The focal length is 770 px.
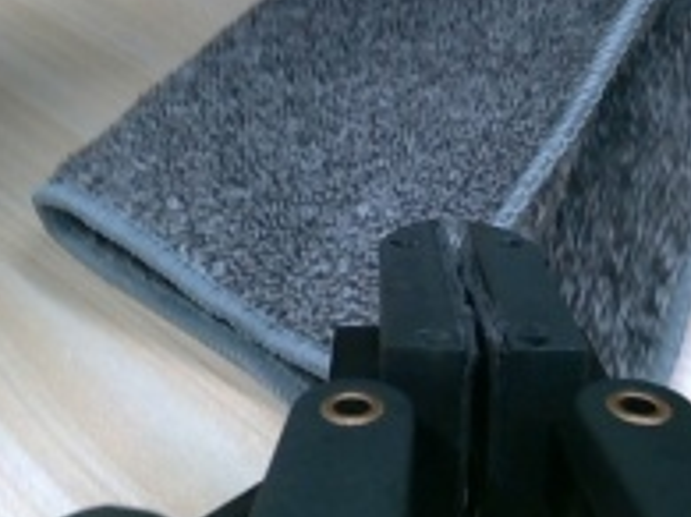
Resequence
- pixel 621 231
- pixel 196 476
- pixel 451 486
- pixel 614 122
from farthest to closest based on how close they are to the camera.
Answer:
pixel 614 122
pixel 621 231
pixel 196 476
pixel 451 486

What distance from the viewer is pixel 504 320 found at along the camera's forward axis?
0.08 meters

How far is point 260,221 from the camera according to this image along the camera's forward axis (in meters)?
0.18

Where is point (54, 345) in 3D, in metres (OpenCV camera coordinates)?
(-0.063, 0.019, 0.170)

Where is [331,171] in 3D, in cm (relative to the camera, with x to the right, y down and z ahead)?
(-0.3, -2.1, 18.5)

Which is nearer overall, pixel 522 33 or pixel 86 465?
pixel 86 465

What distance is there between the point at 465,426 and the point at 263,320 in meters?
0.08

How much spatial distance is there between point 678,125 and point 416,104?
0.217 ft

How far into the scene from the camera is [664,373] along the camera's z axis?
0.15 meters

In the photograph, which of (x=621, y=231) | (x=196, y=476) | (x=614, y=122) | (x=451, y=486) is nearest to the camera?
(x=451, y=486)

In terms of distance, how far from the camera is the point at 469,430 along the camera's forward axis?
0.08 metres

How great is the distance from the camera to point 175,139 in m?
0.19

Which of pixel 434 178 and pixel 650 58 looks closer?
pixel 434 178

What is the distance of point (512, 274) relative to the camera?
0.297ft

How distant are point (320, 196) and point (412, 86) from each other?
4.4cm

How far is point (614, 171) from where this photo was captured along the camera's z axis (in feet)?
0.59

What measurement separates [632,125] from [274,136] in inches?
3.54

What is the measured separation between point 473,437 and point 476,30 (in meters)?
0.16

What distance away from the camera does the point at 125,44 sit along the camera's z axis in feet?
0.76

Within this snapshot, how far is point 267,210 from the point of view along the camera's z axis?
178 millimetres

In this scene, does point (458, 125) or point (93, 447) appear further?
point (458, 125)

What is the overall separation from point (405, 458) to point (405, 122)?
0.14 meters

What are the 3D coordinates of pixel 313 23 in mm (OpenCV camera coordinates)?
(-9, -68, 220)
